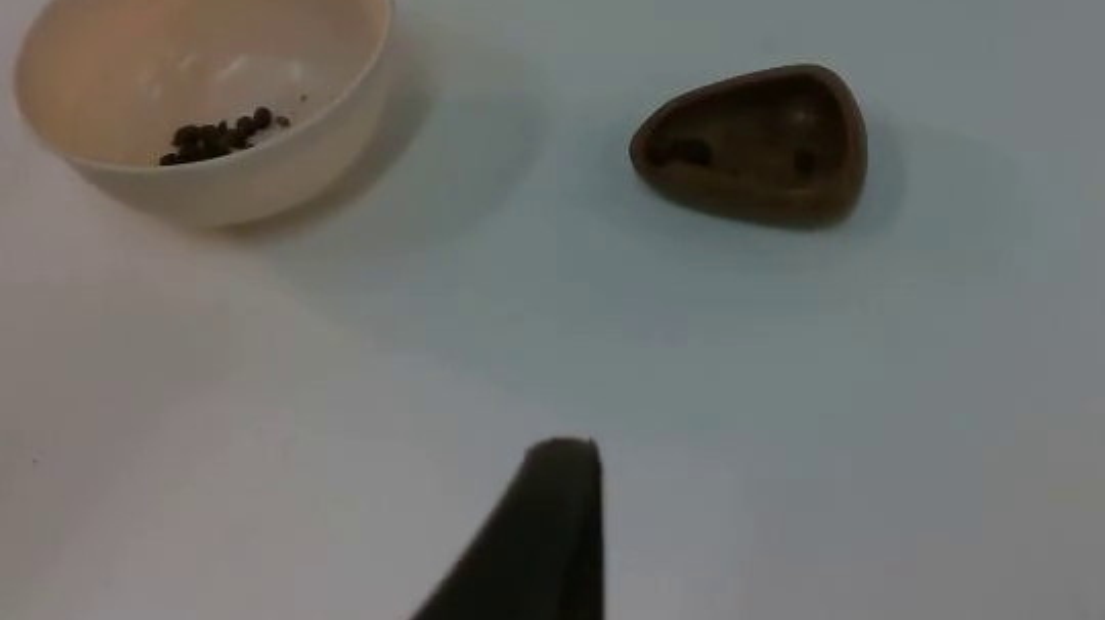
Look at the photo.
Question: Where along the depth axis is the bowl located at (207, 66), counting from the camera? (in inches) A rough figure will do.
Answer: 22 inches

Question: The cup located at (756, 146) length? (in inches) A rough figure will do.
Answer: 4 inches

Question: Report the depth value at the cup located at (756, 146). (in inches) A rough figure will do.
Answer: 20 inches

